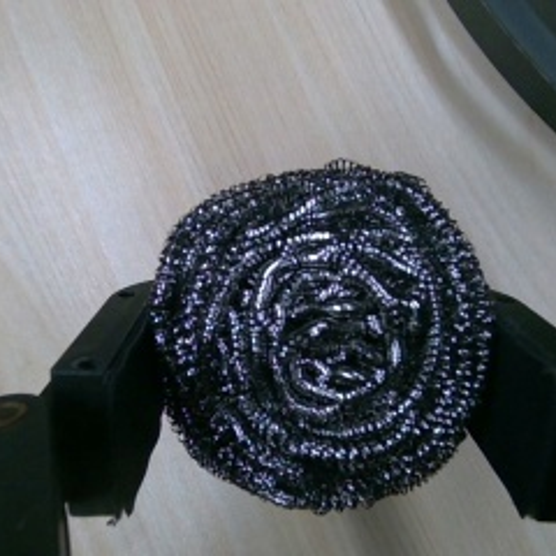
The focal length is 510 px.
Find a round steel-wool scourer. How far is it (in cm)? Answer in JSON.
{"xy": [323, 300], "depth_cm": 6.5}
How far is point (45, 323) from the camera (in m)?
0.16
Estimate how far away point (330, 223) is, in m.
0.07
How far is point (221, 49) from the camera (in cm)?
15.9
